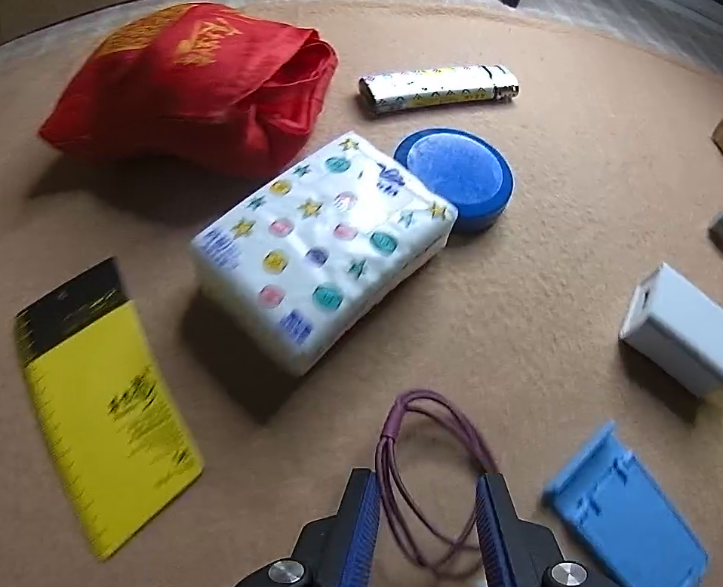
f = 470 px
[request] camera to the blue round lid at x=456, y=179 longer than camera to the patterned tissue pack at x=324, y=255?
[reply] Yep.
[request] What's the depth of the red cloth bag at x=192, y=85 in this frame? I need it in cm.
[reply] Approximately 15.5cm.
[request] The tan mat at x=576, y=187: less than 30cm from camera?
[reply] Yep.
[request] what is distance of the lighter at x=437, y=89 to the camera
I need it in cm.
[reply] Approximately 20.7cm.
[request] Straight-line distance, the spot at pixel x=300, y=502 to the red cloth bag at x=192, y=85? I need it in cm.
[reply] Approximately 15.0cm.
[request] nearer the camera? the yellow card at x=105, y=406 or the spot at pixel x=510, y=160
[reply] The yellow card at x=105, y=406.
[request] Can you tell me whether the spot at pixel x=300, y=502 or the spot at pixel x=115, y=222 is closer to the camera?
[reply] The spot at pixel x=300, y=502.
